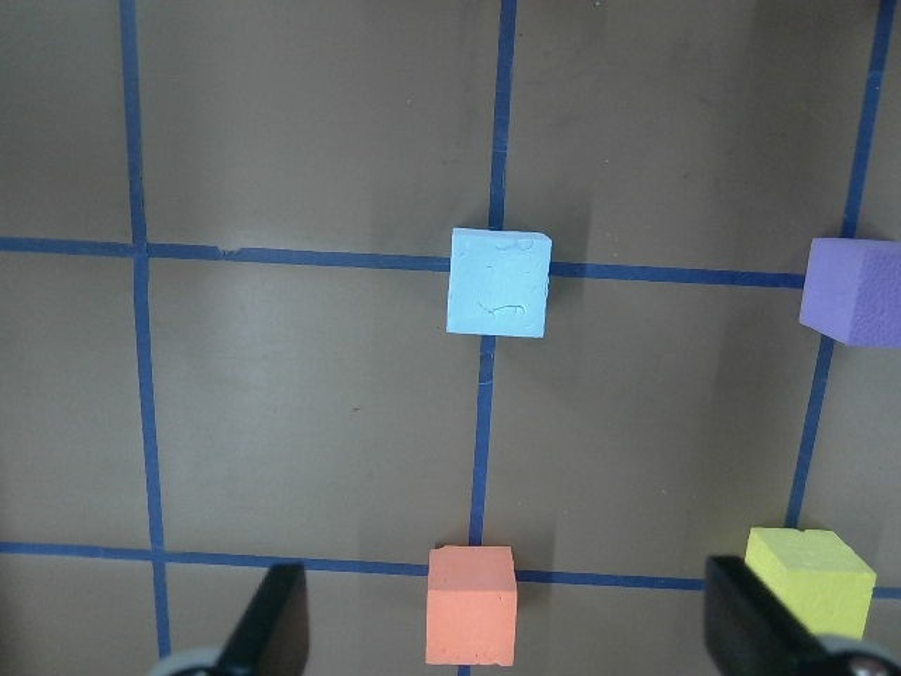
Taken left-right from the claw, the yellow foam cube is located 0.228 m to the right.
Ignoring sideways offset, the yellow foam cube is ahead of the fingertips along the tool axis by 0.263 m.
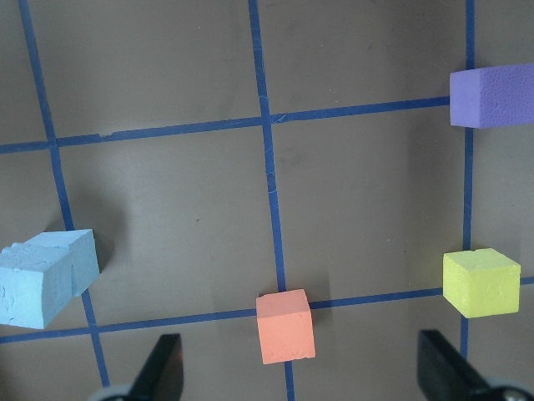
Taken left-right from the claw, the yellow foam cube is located 0.224 m to the right.
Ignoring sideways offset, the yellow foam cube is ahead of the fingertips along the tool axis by 0.268 m.
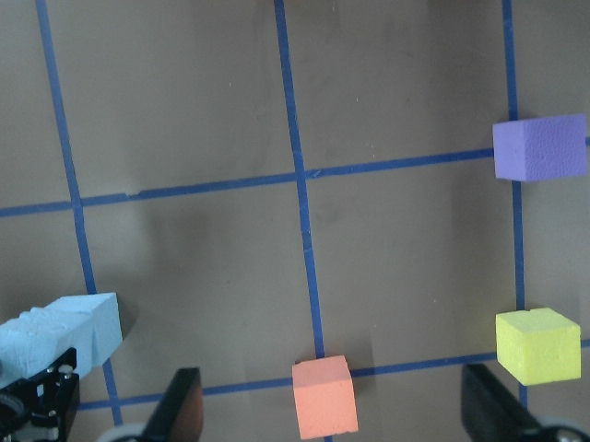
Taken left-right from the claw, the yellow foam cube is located 0.233 m to the right.
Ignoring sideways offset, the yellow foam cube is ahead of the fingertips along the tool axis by 0.269 m.
